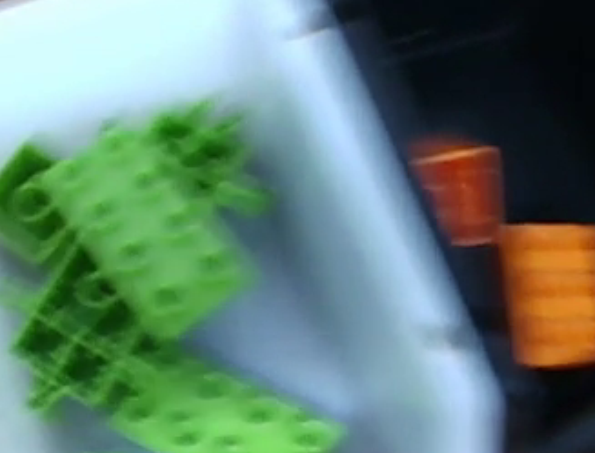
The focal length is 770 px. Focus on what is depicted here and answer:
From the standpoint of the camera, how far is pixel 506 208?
0.267 metres

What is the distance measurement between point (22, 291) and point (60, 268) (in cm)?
1.5

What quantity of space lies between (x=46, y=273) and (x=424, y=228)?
11.6cm

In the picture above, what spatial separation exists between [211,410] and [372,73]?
0.349ft

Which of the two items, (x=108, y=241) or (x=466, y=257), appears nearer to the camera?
(x=466, y=257)

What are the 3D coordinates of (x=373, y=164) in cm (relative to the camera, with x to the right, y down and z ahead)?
(1.8, -1.5, 18.1)

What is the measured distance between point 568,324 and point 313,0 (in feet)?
0.418

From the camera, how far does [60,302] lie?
0.215m

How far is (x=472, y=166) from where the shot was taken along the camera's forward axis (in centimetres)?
24.1

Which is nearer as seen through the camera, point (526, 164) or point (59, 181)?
point (59, 181)

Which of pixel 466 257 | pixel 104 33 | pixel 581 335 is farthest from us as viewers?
pixel 581 335

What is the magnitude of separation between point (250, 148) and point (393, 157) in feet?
0.244

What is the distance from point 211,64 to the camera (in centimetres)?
23.5

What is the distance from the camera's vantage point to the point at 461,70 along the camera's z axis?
28.7 centimetres

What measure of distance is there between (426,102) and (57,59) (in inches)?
5.43

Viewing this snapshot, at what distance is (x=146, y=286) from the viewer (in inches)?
8.16

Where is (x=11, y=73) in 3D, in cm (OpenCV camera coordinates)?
(-8.1, -4.3, 20.2)

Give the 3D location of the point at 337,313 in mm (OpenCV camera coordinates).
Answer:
(12, 26, 229)

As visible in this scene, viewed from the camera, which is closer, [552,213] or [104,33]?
[104,33]

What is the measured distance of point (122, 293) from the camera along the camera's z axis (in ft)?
0.689

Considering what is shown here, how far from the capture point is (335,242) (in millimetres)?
208

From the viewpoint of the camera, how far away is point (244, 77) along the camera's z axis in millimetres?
240

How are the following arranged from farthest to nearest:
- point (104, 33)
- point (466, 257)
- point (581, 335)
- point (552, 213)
point (552, 213)
point (581, 335)
point (104, 33)
point (466, 257)
